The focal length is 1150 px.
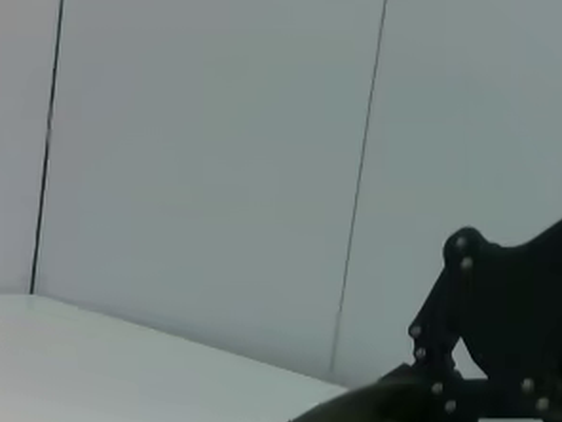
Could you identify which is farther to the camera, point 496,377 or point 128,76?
point 128,76

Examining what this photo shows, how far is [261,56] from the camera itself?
1.113m

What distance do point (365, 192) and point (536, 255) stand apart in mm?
601

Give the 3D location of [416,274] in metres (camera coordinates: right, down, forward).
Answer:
(0.119, 0.056, 1.012)

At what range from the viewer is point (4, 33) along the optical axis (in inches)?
47.42

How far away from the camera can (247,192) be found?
3.674 ft

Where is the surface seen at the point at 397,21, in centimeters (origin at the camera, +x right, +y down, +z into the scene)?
(10.3, -16.6, 102.8)

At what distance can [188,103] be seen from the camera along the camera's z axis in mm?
1163

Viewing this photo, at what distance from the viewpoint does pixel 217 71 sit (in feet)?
3.749

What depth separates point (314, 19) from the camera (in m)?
1.079

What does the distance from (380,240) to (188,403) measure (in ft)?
0.812

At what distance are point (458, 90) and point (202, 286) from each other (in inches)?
13.04

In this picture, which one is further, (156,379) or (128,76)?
(128,76)

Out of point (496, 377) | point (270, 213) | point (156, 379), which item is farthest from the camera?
point (270, 213)

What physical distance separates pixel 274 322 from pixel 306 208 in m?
0.115

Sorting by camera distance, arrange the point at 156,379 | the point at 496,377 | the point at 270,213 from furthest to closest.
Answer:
the point at 270,213 → the point at 156,379 → the point at 496,377

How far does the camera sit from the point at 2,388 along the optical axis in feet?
2.828

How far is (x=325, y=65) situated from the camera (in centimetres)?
107.1

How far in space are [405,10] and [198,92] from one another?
0.239 meters

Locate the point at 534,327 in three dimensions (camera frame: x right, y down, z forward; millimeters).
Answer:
(98, 45, 442)

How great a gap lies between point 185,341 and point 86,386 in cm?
23.8

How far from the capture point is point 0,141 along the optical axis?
1221 millimetres

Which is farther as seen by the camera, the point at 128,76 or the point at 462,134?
the point at 128,76
